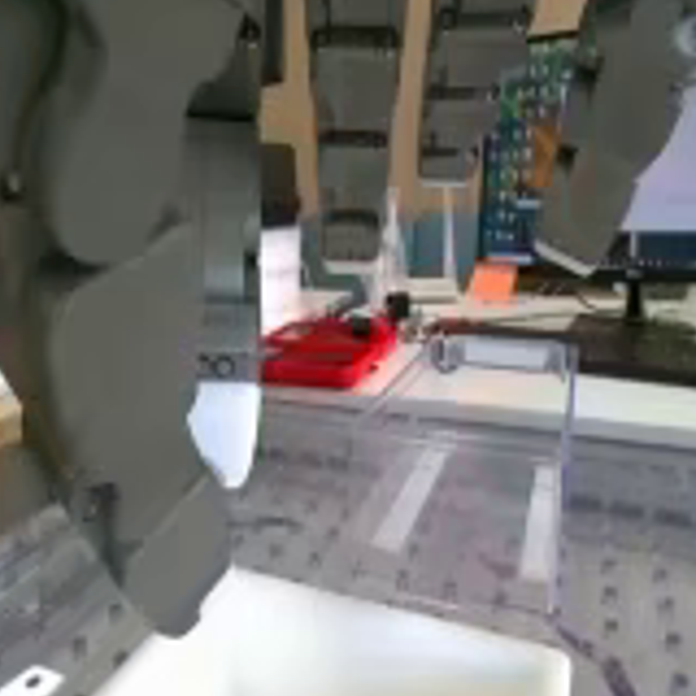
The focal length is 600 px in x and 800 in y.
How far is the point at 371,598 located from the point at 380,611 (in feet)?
0.43

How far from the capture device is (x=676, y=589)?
11.27 inches

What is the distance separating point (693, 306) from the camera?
120.8cm

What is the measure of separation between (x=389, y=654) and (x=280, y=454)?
0.28 meters

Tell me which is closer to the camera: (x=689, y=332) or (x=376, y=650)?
(x=376, y=650)

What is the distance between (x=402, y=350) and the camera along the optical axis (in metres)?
1.00

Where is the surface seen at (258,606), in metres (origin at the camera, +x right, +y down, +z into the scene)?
(-0.025, 0.054, 0.161)

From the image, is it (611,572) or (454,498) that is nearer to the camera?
(611,572)

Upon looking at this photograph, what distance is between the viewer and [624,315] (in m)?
1.11

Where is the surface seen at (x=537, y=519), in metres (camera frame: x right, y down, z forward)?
(0.105, 0.073, 0.333)

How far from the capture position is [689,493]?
374 millimetres

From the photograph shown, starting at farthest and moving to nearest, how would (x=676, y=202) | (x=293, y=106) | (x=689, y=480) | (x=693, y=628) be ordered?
(x=293, y=106)
(x=676, y=202)
(x=689, y=480)
(x=693, y=628)

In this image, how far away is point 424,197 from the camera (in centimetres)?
287.3

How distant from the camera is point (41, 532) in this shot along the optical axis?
1.088 ft

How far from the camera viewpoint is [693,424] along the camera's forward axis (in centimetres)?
69.2

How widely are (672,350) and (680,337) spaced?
9.5 cm

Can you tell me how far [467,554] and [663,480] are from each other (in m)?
0.17

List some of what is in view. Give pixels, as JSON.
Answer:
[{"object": "clear plastic panel", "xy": [515, 376]}]
